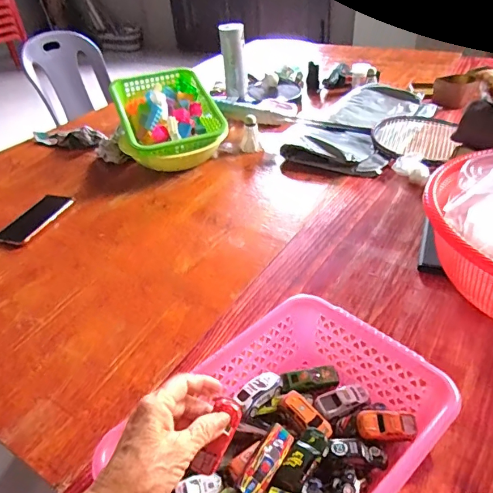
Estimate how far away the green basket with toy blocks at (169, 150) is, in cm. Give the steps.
Opposite edges: (117, 129), (228, 129)
Real span ≈ 27.4 cm
Span in pixels = 228 − 117 = 111 px
Focal length ≈ 440 px
Depth = focal length × real span / span in pixels = 440 × 27.4 / 111 = 108.6 cm
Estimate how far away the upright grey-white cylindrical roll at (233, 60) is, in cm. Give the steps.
Opposite edges: (231, 22), (234, 98)
Real span ≈ 21.1 cm
Span in pixels = √((234 − 231)² + (98 − 22)²) = 76 px
Depth = focal length × real span / span in pixels = 440 × 21.1 / 76 = 122.2 cm
